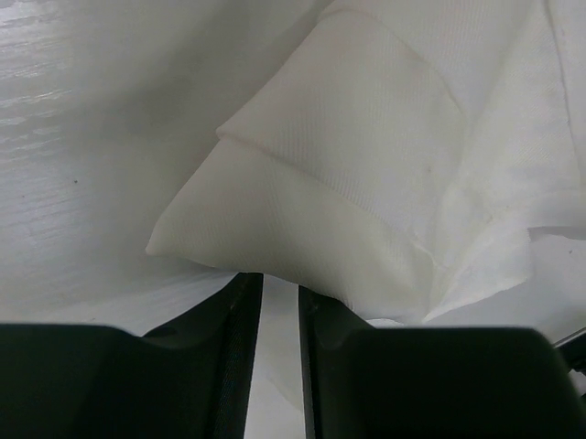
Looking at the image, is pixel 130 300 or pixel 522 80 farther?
pixel 522 80

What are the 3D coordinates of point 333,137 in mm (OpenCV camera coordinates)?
(14, -30, 127)

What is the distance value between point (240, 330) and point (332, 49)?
0.09m

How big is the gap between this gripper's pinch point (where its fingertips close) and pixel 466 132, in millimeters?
102

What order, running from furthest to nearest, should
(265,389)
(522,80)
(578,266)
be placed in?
(578,266), (265,389), (522,80)

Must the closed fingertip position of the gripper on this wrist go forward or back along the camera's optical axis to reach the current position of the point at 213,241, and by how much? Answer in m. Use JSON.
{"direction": "back", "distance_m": 0.023}

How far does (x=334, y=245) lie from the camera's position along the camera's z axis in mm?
139

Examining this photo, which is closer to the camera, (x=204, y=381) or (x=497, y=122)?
(x=204, y=381)

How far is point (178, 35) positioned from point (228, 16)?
1.4 cm

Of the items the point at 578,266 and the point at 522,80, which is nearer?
the point at 522,80

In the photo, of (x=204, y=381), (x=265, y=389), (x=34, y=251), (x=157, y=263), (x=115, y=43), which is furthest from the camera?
(x=265, y=389)

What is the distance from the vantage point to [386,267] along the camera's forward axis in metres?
0.15

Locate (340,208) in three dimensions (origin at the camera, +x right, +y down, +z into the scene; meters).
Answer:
(0.018, -0.006, 0.137)

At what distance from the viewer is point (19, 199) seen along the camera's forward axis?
0.324 feet

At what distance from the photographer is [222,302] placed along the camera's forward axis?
9.6cm

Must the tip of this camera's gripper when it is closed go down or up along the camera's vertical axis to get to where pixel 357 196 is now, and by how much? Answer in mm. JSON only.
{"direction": "up", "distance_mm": 27}

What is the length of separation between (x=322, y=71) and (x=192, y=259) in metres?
0.08

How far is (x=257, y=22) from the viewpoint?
96 millimetres

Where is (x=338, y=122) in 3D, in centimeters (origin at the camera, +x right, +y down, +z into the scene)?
(1.6, -3.5, 12.6)

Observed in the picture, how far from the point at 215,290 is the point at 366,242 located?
6.5 centimetres

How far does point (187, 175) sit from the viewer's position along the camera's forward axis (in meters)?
0.11

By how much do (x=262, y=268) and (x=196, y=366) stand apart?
7.9cm

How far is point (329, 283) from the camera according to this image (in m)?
0.14

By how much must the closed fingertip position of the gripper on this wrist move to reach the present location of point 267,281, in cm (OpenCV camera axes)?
(-0.5, 0.9, 0.9)

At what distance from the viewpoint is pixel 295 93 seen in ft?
0.39

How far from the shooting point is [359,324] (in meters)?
0.08
